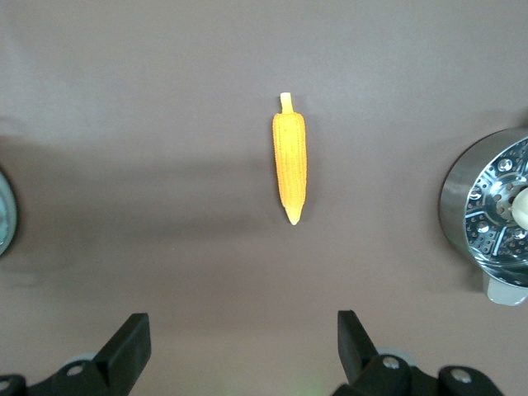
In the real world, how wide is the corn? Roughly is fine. 5 centimeters
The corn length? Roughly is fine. 21 centimeters
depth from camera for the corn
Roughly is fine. 49 centimeters
